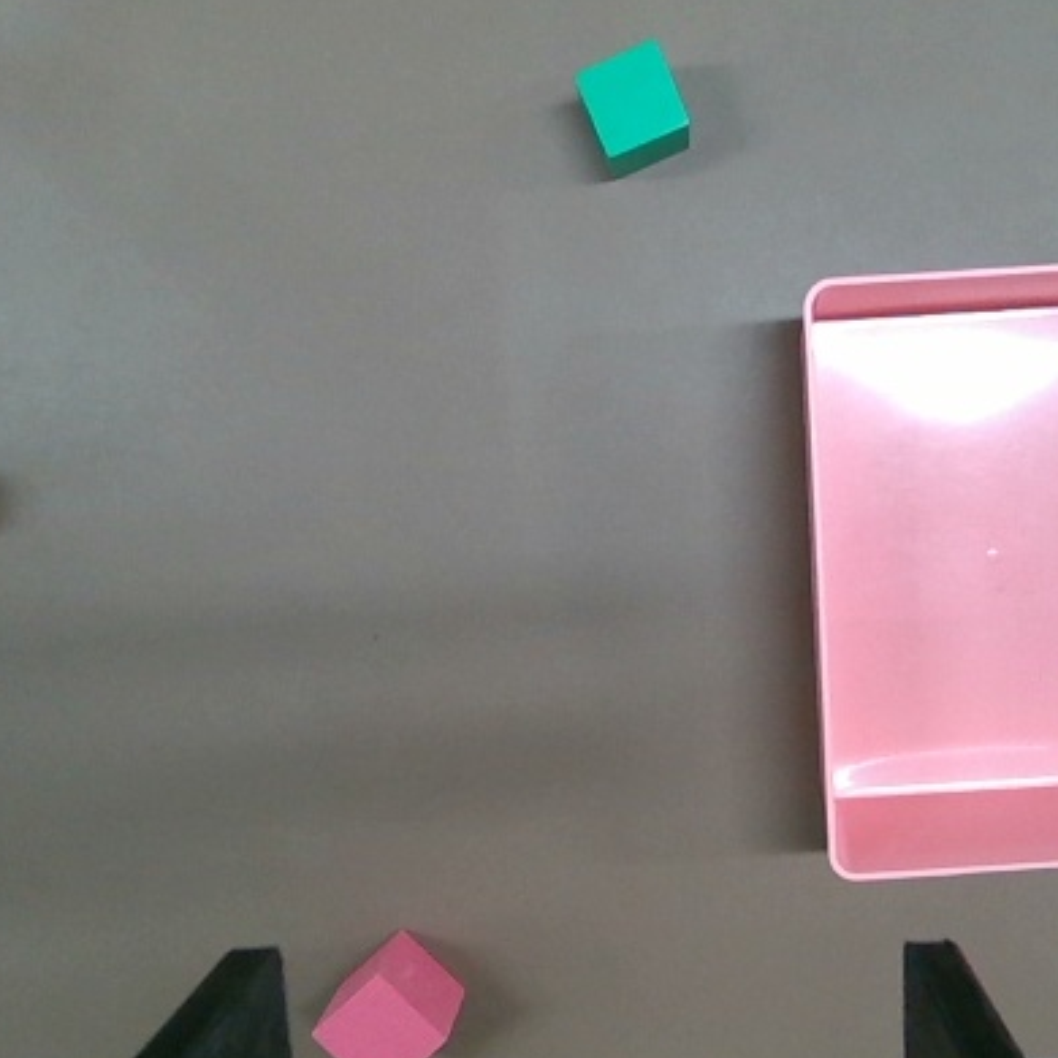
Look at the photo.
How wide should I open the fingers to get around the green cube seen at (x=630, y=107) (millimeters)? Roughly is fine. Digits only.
51

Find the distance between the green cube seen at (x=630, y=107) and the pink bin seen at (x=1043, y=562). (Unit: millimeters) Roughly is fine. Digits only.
362

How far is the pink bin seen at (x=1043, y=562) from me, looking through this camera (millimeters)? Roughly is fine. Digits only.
648

